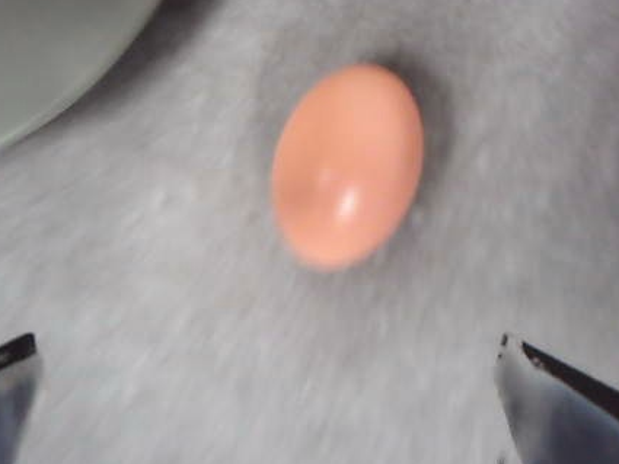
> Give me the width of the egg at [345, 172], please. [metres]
Probably around 0.043 metres.
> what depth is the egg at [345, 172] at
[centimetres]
18.5 centimetres.
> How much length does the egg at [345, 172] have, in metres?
It's 0.061 metres long.
